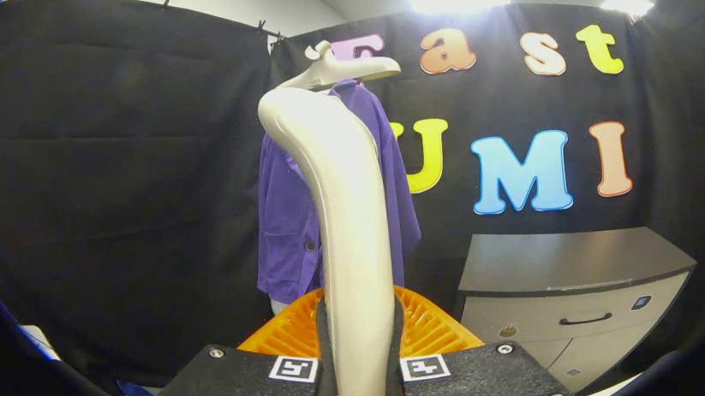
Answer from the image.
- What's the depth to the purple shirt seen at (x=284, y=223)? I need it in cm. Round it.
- 65 cm
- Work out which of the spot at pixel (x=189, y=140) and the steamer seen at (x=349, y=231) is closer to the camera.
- The steamer seen at (x=349, y=231)
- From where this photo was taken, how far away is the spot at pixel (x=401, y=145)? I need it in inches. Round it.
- 41 in
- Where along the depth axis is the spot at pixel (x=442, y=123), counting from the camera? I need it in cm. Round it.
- 95 cm
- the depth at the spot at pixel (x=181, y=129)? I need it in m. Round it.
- 0.92 m
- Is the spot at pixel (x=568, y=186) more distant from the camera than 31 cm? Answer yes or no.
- Yes
